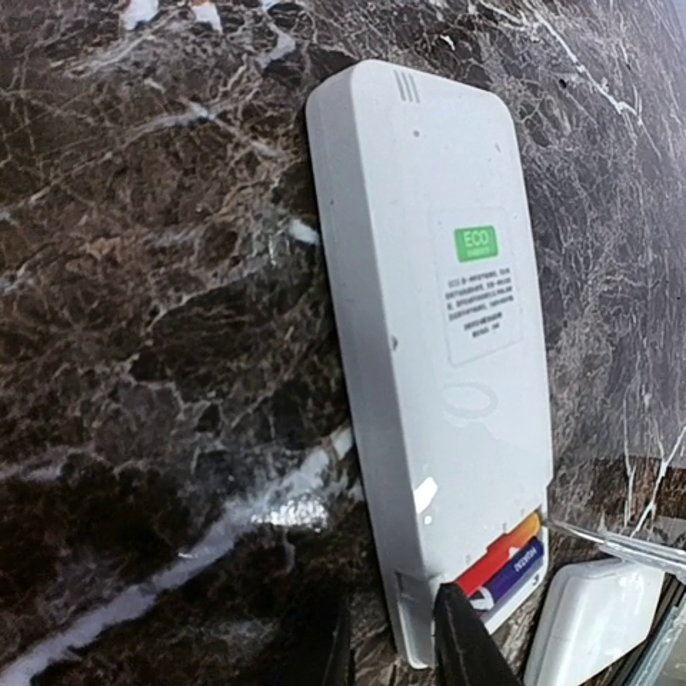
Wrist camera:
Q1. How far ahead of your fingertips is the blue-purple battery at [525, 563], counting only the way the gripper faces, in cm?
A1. Roughly 2.4 centimeters.

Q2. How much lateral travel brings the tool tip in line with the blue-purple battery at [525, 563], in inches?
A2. From here, 1.4 inches to the right.

